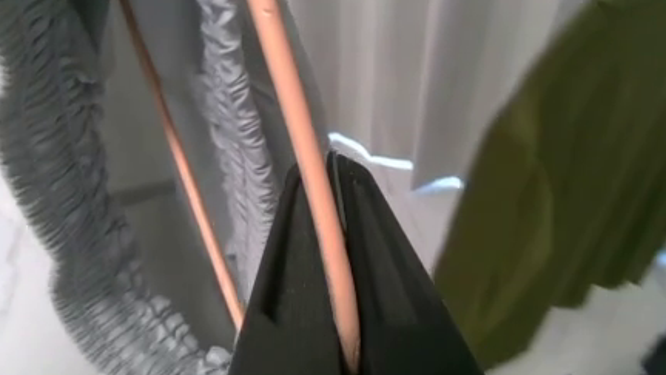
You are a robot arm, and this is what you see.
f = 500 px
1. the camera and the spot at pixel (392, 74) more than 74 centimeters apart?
Yes
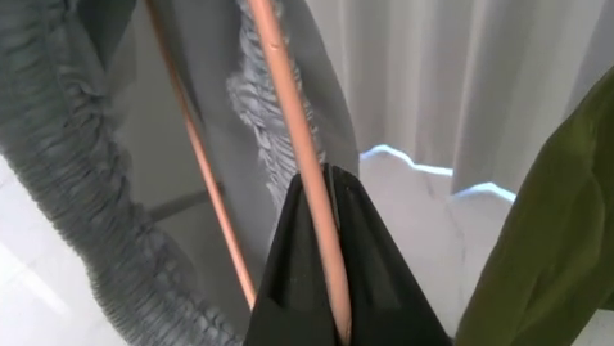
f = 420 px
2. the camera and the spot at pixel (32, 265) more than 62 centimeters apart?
Yes
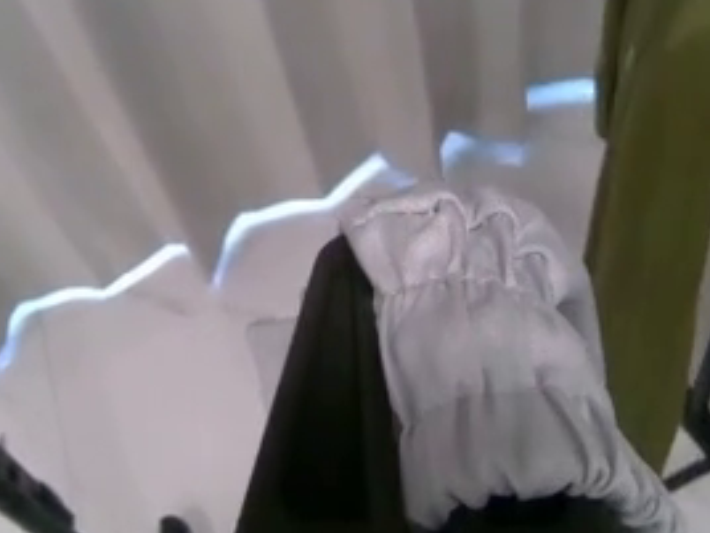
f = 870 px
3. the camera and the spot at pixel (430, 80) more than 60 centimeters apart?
Yes
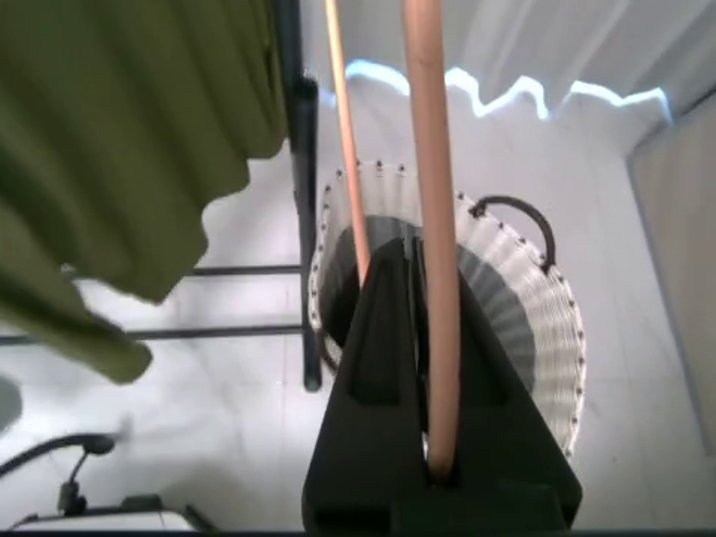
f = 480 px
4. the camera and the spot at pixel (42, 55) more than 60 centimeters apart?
No
